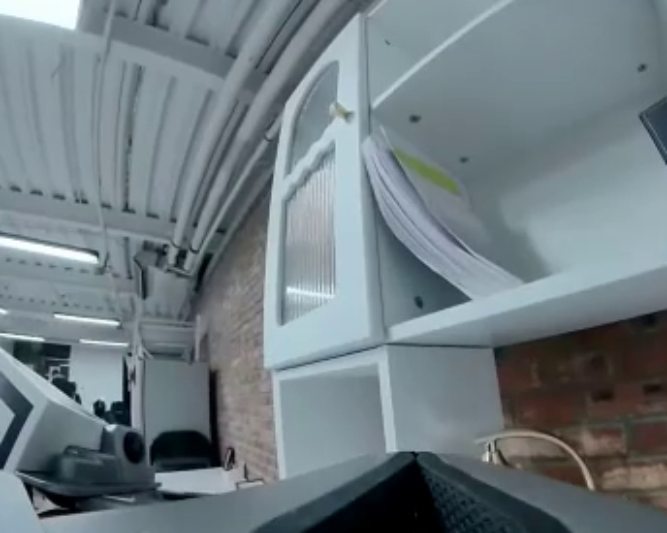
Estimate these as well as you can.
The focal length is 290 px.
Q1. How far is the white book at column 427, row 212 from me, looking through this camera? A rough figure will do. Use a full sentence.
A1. The white book at column 427, row 212 sits 27 centimetres from the camera.

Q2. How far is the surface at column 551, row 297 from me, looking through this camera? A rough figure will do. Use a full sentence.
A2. The surface at column 551, row 297 sits 15 centimetres from the camera.

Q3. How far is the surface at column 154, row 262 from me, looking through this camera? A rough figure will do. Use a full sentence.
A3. The surface at column 154, row 262 sits 337 centimetres from the camera.

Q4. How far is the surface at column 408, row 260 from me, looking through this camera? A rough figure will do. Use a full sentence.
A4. The surface at column 408, row 260 sits 33 centimetres from the camera.

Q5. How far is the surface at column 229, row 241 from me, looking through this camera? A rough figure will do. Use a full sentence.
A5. The surface at column 229, row 241 sits 262 centimetres from the camera.

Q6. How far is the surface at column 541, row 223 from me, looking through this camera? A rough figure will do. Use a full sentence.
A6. The surface at column 541, row 223 sits 37 centimetres from the camera.

